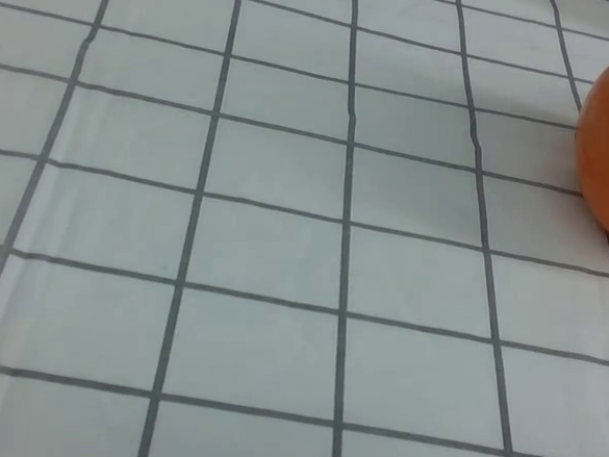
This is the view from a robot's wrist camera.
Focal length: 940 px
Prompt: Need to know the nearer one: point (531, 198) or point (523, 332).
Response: Point (523, 332).

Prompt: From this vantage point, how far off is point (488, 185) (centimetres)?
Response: 31.7 cm.

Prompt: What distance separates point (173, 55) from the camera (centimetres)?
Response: 32.7 cm.

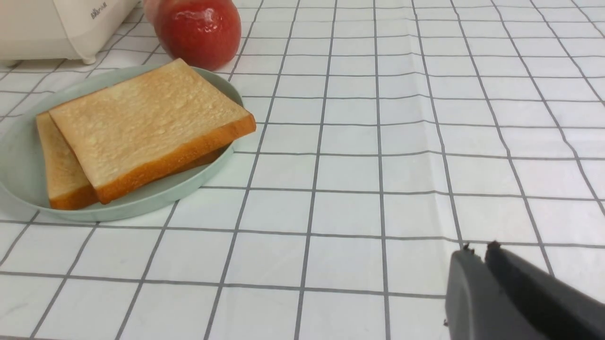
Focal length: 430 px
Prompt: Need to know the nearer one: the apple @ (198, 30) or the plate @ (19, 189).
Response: The plate.

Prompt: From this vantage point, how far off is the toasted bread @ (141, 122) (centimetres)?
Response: 31.1 cm.

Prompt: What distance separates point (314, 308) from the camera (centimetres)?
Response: 23.6 cm.

